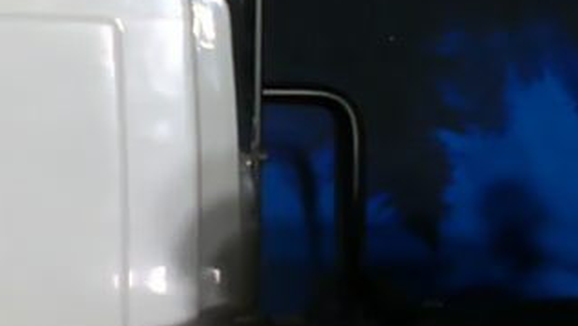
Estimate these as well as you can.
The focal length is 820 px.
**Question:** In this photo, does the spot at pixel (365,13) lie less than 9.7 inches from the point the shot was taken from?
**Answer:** no

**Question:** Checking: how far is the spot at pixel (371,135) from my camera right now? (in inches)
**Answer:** 14.7 inches

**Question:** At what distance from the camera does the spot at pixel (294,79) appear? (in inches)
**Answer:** 14.5 inches

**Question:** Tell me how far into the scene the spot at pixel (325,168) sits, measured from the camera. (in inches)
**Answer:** 14.7 inches

